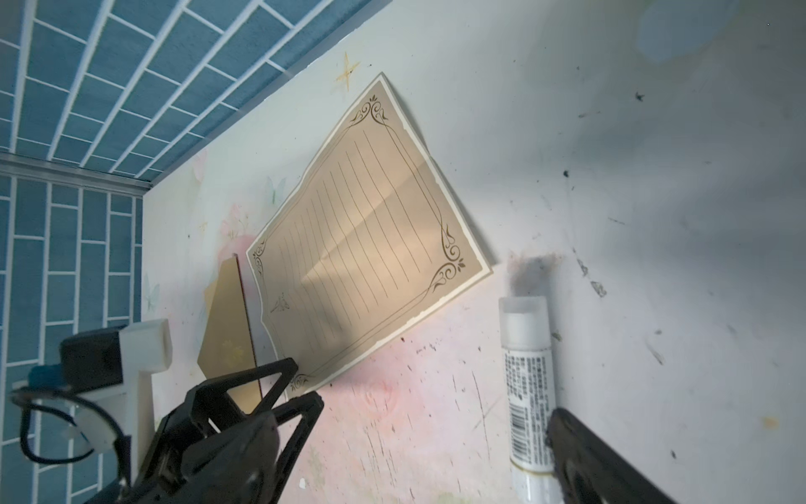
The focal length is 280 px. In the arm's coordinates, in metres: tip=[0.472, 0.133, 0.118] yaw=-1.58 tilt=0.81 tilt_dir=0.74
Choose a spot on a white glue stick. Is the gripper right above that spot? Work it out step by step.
White glue stick: pixel (522, 312)
Going straight down, the gripper lands at: (502, 363)
Offset right in the picture ≈ 0.019 m
Offset up in the picture ≈ 0.031 m
Picture right, in the arm's axes = (cos(yaw), sin(yaw)) = (cos(-1.58), sin(-1.58)) = (-0.009, -1.000)
Picture up, in the arm's axes = (-sin(yaw), cos(yaw)) = (1.000, -0.009)
Move = offset right × picture right + offset up × picture up = 0.019 × (-0.009, -1.000) + 0.031 × (1.000, -0.009) = (0.031, -0.019) m
Target = tip + move = (0.472, 0.133) + (0.031, -0.019) = (0.503, 0.114) m
Distance to move = √(0.031² + (-0.019)²) = 0.036 m
Lined up (within 0.02 m)? 0.036 ≥ 0.02, so no
